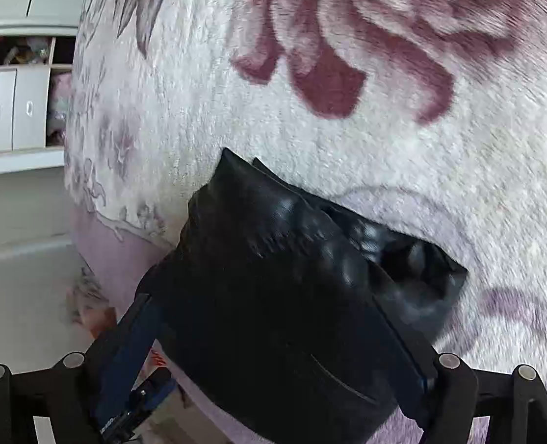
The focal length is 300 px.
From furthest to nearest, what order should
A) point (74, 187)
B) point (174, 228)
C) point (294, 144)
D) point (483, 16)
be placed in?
point (74, 187) → point (174, 228) → point (294, 144) → point (483, 16)

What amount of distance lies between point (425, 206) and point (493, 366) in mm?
93

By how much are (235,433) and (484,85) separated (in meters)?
0.36

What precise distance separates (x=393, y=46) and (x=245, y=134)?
0.364ft

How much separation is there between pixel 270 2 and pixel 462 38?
12.5 cm

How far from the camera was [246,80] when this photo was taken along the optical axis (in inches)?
7.43

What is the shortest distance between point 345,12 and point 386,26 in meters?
0.03

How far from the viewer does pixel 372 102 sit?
137mm

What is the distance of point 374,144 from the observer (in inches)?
5.52

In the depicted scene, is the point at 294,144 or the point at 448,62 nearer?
the point at 448,62

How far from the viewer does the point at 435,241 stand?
129 millimetres

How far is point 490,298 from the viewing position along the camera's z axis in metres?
0.11

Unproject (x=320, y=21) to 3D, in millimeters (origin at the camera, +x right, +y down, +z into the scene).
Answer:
(28, -114, 145)

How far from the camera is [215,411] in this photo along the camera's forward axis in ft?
0.94

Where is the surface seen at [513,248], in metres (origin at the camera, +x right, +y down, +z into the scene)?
(0.107, 0.012, 0.104)

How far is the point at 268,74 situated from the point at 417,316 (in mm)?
160

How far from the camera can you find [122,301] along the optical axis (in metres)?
0.43

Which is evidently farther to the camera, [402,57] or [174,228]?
[174,228]

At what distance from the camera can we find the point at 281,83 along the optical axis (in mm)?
170

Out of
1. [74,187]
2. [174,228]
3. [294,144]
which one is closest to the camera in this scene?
[294,144]

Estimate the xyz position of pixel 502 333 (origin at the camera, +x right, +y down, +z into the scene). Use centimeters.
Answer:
(11.2, 5.4, 11.0)

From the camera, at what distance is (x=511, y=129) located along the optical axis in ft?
0.32
